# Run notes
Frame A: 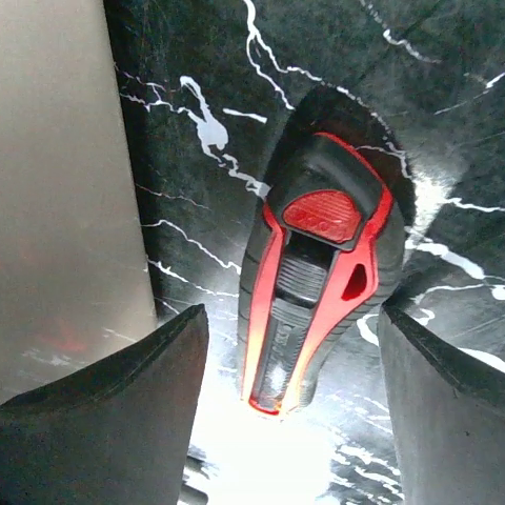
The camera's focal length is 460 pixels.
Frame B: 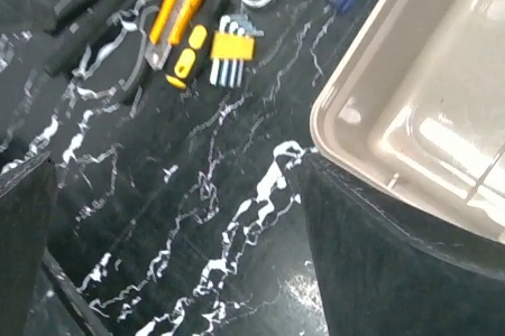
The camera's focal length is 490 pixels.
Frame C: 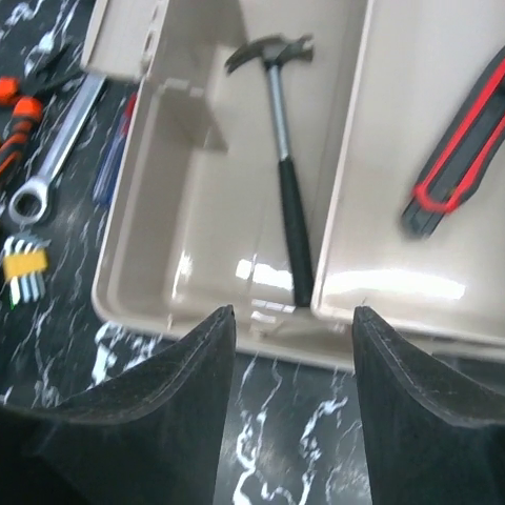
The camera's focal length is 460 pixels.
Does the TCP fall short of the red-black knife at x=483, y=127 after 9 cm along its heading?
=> yes
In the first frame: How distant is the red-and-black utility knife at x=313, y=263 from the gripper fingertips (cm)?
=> About 3.9 cm from the red-and-black utility knife at x=313, y=263.
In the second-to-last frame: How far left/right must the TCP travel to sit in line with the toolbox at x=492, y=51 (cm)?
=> Looks like 20.1 cm to the right.
